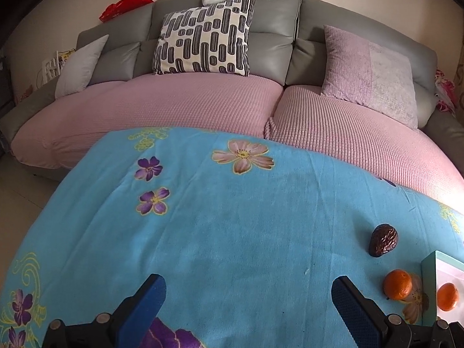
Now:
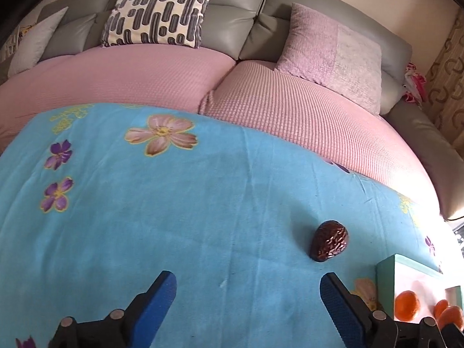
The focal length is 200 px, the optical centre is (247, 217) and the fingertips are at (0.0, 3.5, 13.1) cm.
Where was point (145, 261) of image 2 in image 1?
[245, 254]
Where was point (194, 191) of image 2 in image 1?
[279, 202]
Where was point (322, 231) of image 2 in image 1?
[378, 231]
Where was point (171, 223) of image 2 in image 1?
[264, 226]
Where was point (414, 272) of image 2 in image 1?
[454, 269]
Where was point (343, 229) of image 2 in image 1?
[394, 230]
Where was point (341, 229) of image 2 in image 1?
[392, 229]
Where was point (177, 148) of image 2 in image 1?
[258, 168]
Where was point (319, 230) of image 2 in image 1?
[375, 231]
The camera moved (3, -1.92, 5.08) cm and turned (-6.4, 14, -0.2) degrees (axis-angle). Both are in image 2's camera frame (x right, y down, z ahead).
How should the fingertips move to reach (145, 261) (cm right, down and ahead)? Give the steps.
Same point in image 1: (245, 254)
Lens distortion: too large to triangulate
Estimated depth ~ 13.6 cm
Right of the camera ~ -7.8 cm
Down from the camera ~ 3.4 cm
Offset = (right, down, depth) - fingertips = (-7.8, 3.4, 13.6) - (0.0, 3.5, 13.1) = (-7.8, -0.1, 0.5) cm
Between the fingers? no
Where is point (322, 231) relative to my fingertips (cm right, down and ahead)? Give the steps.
Same point in image 1: (378, 231)
Lens distortion: too large to triangulate
Estimated depth ~ 17.7 cm
Right of the camera ~ 7.1 cm
Down from the camera ~ 1.3 cm
Offset = (right, down, depth) - fingertips = (7.1, 1.3, 17.7) - (0.0, 3.5, 13.1) = (7.1, -2.2, 4.6) cm
Between the fingers? no
